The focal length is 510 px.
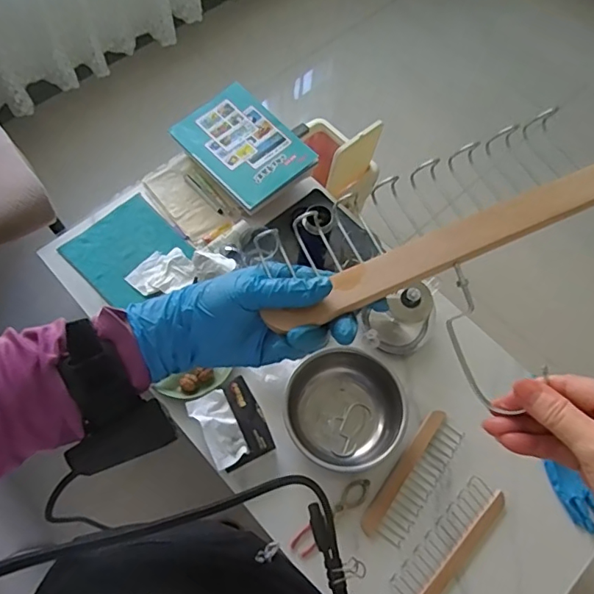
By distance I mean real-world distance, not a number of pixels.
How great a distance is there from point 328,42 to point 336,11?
126 mm

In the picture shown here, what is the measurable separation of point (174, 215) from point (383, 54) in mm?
1586

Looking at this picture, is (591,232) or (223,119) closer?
(223,119)

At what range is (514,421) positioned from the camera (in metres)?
0.334

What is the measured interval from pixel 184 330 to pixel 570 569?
0.899 metres

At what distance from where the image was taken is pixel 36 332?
0.332 meters

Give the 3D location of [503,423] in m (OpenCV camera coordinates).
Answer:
(0.136, 0.083, 0.335)

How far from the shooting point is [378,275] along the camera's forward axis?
0.351 meters

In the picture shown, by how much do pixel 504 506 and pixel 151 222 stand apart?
3.061ft

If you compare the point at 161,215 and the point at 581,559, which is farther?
the point at 161,215

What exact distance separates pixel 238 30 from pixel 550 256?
58.45 inches

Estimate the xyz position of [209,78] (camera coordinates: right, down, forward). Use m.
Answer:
(-0.369, -0.919, 2.143)

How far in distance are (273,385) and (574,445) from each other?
727mm

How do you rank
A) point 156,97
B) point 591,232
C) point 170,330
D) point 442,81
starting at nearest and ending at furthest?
1. point 170,330
2. point 591,232
3. point 156,97
4. point 442,81

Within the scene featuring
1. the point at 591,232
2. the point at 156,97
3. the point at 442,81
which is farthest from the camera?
the point at 442,81

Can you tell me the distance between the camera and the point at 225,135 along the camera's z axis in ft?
3.923

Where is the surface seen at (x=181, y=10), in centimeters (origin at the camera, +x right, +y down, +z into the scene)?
(-43.2, -106.9, 190.4)

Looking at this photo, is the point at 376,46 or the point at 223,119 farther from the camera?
the point at 376,46

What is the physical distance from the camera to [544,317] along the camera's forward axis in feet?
5.431

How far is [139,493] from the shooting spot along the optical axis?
43.37 inches

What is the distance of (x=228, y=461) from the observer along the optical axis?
89.4 cm

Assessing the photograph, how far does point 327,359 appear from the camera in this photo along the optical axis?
0.969 metres

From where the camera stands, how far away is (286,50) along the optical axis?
222.3cm
